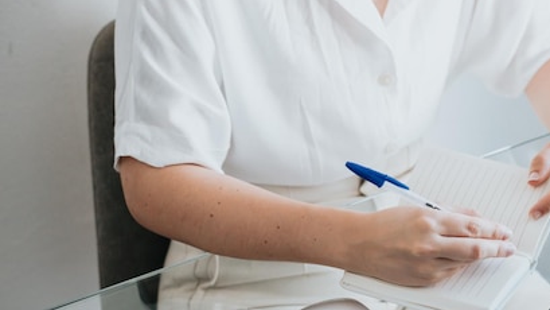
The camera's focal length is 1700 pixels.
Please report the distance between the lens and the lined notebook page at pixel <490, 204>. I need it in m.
1.458 metres
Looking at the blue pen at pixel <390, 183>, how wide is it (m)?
0.009 metres
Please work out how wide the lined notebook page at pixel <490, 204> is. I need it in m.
0.134 metres
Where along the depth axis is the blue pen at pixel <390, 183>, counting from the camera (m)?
1.440 metres
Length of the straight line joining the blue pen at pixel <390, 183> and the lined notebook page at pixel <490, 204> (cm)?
8.9 centimetres
